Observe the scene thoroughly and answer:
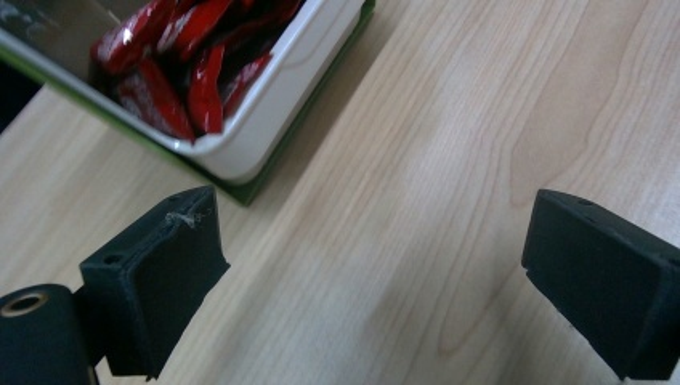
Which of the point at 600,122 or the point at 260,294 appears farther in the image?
the point at 260,294

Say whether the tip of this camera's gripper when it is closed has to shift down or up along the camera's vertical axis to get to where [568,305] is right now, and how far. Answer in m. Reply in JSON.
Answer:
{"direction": "down", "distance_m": 0.018}

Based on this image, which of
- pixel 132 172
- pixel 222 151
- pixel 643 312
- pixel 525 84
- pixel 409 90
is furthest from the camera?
pixel 132 172

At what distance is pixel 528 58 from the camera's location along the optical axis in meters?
0.152

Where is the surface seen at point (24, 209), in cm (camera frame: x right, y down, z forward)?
(-25.2, 1.3, 27.6)

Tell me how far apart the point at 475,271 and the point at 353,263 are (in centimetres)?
4.7

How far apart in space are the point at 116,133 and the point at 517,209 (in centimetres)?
28.2

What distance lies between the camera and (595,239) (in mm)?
71

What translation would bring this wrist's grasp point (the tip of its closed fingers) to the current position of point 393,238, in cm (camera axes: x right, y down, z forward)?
(1.2, 1.1, 2.8)

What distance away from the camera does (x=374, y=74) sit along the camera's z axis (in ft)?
0.606

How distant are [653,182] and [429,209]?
7.3cm

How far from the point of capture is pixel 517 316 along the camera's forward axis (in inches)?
4.44

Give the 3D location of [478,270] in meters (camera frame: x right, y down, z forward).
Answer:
(0.049, 0.027, 0.123)

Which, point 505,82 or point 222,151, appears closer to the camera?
point 222,151

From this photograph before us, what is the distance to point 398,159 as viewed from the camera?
15.6 cm

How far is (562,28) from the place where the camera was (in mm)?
152

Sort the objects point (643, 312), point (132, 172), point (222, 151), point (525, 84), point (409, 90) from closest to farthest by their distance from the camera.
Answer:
point (643, 312), point (222, 151), point (525, 84), point (409, 90), point (132, 172)

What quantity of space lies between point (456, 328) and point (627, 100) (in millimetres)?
105

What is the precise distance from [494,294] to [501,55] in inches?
4.24

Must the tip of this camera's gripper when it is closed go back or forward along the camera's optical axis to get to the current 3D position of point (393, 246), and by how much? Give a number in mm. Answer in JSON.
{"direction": "forward", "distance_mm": 26}

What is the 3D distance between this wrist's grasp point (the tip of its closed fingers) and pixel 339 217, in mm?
43

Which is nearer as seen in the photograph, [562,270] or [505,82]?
[562,270]

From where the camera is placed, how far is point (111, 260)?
6.2 centimetres

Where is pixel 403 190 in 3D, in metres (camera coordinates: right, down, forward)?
(0.027, -0.001, 0.149)

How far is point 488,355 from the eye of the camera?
11.1cm

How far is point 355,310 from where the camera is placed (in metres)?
0.135

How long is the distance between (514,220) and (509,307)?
3.1cm
